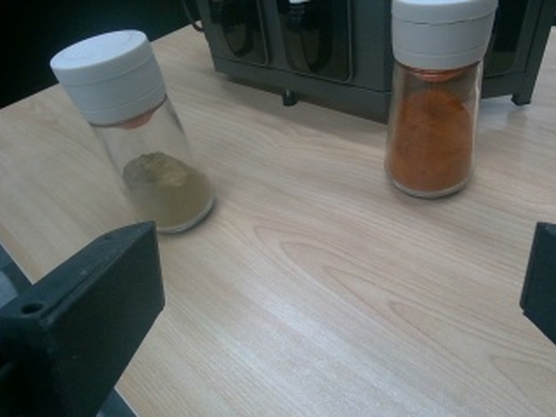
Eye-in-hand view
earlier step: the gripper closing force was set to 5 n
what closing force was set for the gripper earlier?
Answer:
5 n
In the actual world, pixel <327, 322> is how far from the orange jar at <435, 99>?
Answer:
0.155 meters
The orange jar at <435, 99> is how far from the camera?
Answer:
0.233 meters
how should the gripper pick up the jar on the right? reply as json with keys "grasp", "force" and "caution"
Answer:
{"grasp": "close around the sides of the clear body, below the lid", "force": "gentle but firm", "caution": "keep it upright and avoid bumping the dark object behind it"}
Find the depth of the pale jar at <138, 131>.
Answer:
0.250 meters
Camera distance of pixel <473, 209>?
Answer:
0.269 meters
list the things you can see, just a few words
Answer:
two powder jars, dark rack-like object, wood-grain table, gripper fingers
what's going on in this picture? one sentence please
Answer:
two clear jars with white lids, one holding orange-red powder and the other greenish-brown powder, stand on a light wood-grain table in front of a dark rack-like object, with black gripper fingers at the edges.
